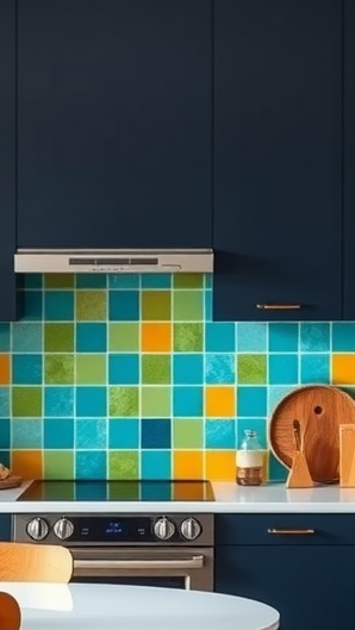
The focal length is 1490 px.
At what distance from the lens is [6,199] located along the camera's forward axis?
16.1ft

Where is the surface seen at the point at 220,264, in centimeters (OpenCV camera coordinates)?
(14, -17, 494)

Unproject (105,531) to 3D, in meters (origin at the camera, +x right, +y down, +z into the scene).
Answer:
(-0.22, 0.67, 4.58)

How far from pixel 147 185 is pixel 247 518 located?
1154 millimetres

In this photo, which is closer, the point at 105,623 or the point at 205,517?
the point at 105,623

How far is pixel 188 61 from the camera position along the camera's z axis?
4.95 meters

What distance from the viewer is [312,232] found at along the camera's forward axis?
16.2 feet

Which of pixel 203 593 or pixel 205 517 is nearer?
pixel 203 593

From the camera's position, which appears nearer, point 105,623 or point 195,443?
point 105,623

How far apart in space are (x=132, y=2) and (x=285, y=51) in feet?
1.73

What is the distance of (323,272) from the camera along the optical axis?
4.94m

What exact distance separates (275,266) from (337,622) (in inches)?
46.5

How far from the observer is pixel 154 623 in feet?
10.0

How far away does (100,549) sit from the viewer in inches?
181

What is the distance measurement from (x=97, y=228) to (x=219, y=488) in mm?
967

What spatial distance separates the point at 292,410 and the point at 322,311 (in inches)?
16.4

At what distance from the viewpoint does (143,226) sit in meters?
4.93

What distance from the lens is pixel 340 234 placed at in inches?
194

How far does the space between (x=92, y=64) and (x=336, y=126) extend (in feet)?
2.73

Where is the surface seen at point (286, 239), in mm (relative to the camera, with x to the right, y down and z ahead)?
(360, -248, 4945)

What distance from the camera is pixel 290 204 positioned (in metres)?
4.95
